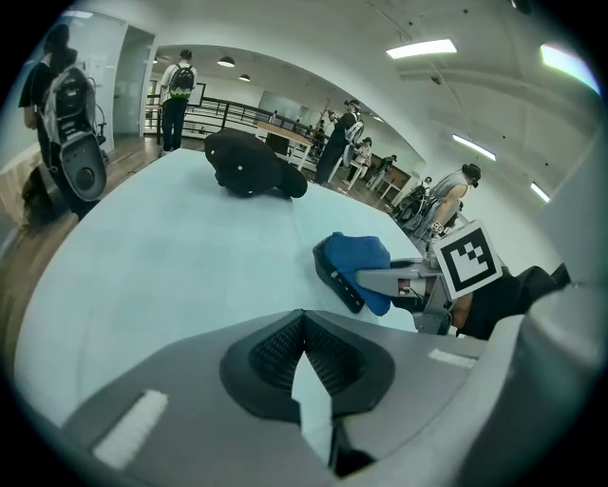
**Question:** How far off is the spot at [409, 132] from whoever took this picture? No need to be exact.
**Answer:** Approximately 295 cm.

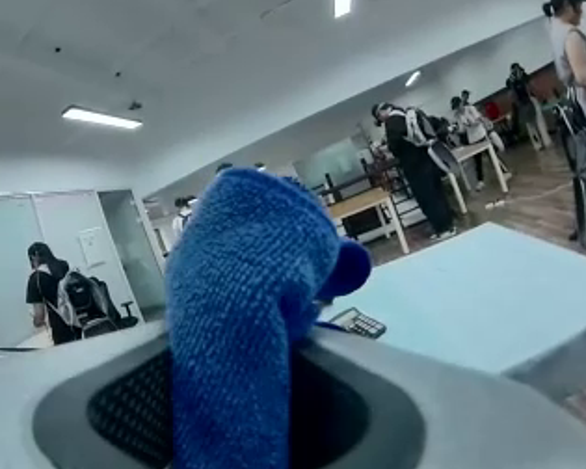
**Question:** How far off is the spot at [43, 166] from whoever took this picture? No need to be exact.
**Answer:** Approximately 271 cm.

